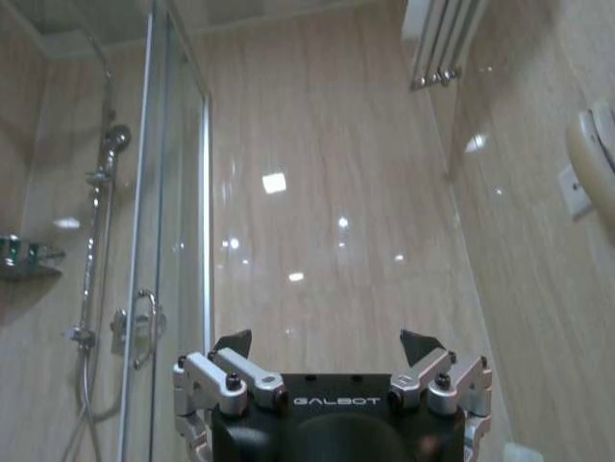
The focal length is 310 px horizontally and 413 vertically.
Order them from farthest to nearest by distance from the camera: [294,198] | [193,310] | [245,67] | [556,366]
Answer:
1. [245,67]
2. [294,198]
3. [193,310]
4. [556,366]

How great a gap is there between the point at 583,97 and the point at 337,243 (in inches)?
33.92

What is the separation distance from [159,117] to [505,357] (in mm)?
1365

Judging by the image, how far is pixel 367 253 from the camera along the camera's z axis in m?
1.343

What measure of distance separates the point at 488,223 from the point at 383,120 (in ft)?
1.989

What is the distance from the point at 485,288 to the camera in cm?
120.2

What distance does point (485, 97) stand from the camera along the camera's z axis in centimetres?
109.9

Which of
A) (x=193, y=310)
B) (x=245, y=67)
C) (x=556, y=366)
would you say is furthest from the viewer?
(x=245, y=67)

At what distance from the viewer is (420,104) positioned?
60.11 inches

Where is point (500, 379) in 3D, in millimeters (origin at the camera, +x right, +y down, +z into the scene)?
(712, 409, 1156)

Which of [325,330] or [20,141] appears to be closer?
[325,330]

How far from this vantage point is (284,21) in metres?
1.709

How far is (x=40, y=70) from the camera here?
1646 millimetres

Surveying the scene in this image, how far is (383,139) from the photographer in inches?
58.45

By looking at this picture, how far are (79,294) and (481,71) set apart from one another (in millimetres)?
1737

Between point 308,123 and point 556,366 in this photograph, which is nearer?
point 556,366

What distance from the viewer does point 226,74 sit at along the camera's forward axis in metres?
1.628

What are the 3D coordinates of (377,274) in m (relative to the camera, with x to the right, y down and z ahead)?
(0.285, 0.129, 1.317)

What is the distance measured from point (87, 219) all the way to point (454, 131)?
1.665 metres

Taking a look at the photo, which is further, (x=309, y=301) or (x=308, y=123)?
(x=308, y=123)

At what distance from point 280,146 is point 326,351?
73.9 cm

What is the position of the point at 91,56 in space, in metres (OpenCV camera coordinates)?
(-1.183, -0.720, 1.698)

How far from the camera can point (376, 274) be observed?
1.318m
